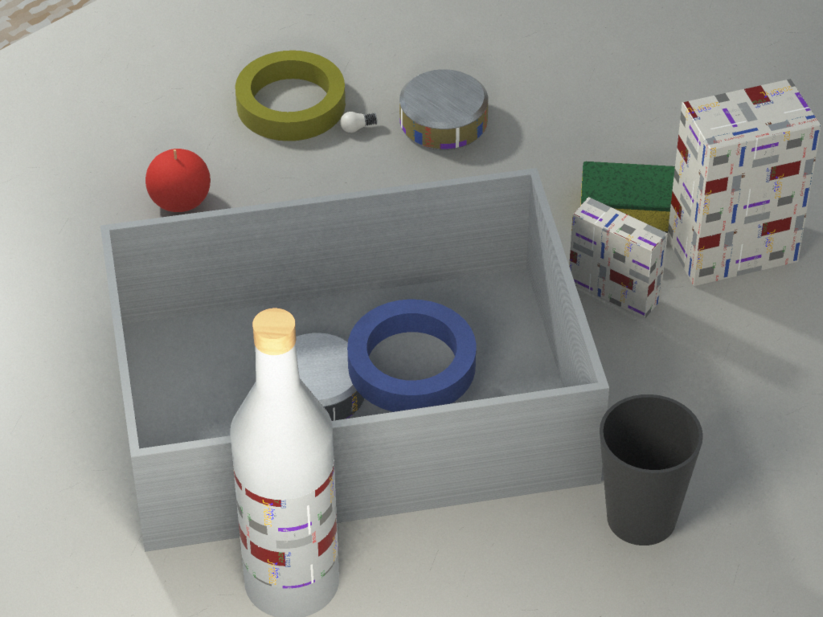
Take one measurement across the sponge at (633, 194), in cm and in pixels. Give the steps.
True size ≈ 8.3 cm
Edge pixels: (581, 189), (671, 199)
Size in pixels = √((671 - 581)² + (199 - 189)²) = 91 px
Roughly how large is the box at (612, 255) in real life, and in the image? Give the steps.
True size ≈ 8.8 cm
Edge pixels: (572, 237), (662, 278)
Size in pixels = √((662 - 572)² + (278 - 237)²) = 99 px
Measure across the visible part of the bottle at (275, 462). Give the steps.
True size ≈ 7.5 cm
Edge pixels: (233, 465), (333, 460)
Size in pixels = √((333 - 233)² + (465 - 460)²) = 100 px
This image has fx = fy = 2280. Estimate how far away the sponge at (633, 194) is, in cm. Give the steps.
Depth = focal length × true size / size in pixels = 2280 × 8.3 / 91 = 208.0 cm
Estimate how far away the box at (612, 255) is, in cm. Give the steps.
Depth = focal length × true size / size in pixels = 2280 × 8.8 / 99 = 202.7 cm
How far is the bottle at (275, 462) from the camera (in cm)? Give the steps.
Depth = focal length × true size / size in pixels = 2280 × 7.5 / 100 = 171.0 cm
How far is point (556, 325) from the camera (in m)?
1.96
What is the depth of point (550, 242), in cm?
192.9
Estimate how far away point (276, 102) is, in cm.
222.6
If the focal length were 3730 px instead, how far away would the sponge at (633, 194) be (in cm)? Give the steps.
Depth = focal length × true size / size in pixels = 3730 × 8.3 / 91 = 340.2 cm
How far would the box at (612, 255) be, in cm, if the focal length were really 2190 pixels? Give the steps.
Depth = focal length × true size / size in pixels = 2190 × 8.8 / 99 = 194.7 cm
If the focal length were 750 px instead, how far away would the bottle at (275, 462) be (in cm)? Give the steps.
Depth = focal length × true size / size in pixels = 750 × 7.5 / 100 = 56.2 cm
